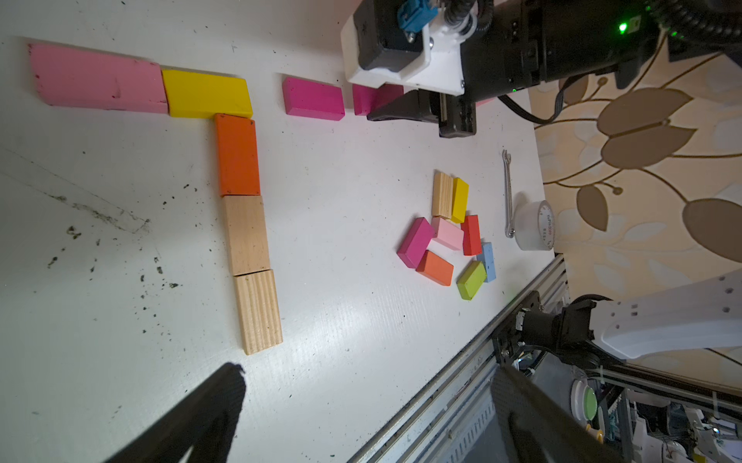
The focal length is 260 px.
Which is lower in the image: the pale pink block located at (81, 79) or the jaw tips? the jaw tips
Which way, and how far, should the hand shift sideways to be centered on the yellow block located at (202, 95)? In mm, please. 128 millimeters to the left
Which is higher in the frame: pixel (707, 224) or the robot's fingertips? pixel (707, 224)
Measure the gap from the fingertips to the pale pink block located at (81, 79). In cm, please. approx. 23 centimeters
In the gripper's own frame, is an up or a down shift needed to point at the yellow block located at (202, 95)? up
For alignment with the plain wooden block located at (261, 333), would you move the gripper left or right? left
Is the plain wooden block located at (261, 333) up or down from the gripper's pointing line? down
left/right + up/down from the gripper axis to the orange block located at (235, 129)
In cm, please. 11 centimeters to the left, then 6 centimeters up
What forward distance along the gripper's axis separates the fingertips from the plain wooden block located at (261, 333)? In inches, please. approx. 4 inches
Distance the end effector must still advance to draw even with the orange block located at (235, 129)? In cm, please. approx. 16 centimeters
